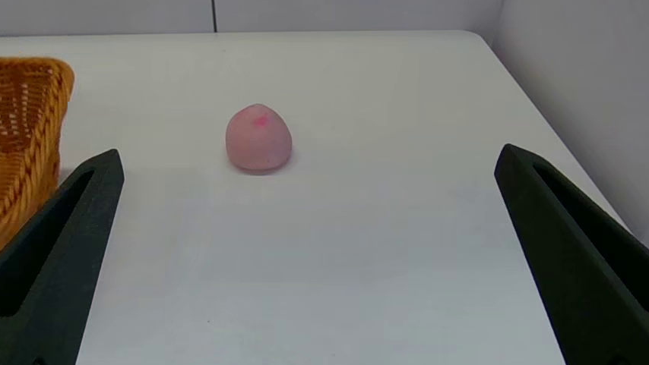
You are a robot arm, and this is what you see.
1. please estimate depth for the spot at <418, 264>
In cm, please. Tell me briefly.
Maybe 35.6 cm.
2. Compute the depth of the spot at <435, 194> in camera coordinates. In cm, please. Tell me briefly.
Approximately 41.8 cm.
3. What's the distance from my viewpoint to the spot at <623, 363>? In cm, please. Tell me briefly.
8.3 cm.
4. Checking: how far is the spot at <319, 281> from my camera right now? In cm, please. Tell me briefly.
Somewhere near 33.8 cm.
5. Identify whichever of the spot at <302, 275> and the spot at <1, 124> lies farther from the camera. Tell me briefly.
That's the spot at <1, 124>.
6. Please compute the straight-line distance between the spot at <302, 275> and the spot at <1, 124>. In cm, please. Tell me briefly.
Approximately 30.1 cm.
